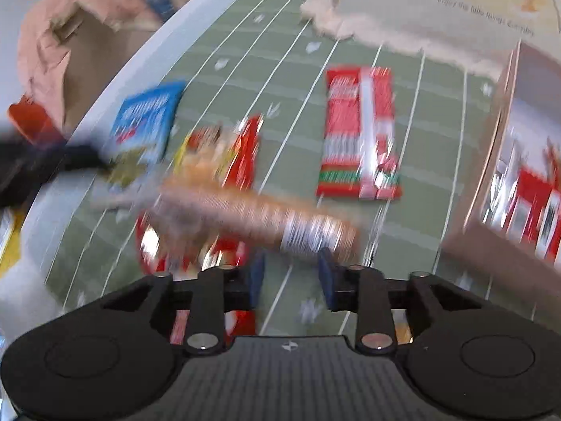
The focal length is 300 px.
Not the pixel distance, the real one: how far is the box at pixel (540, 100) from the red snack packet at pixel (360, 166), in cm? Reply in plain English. The distance separating the box at pixel (540, 100) and the red snack packet at pixel (360, 166) is roughly 21 cm.
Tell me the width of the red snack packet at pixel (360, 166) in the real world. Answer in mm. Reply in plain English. Side to side, the width of the red snack packet at pixel (360, 166) is about 58 mm.
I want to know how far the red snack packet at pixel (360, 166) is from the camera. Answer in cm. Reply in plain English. Along the camera's viewing axis, the red snack packet at pixel (360, 166) is 22 cm out.
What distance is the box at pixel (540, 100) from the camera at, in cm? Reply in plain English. In camera coordinates, the box at pixel (540, 100) has a depth of 21 cm.
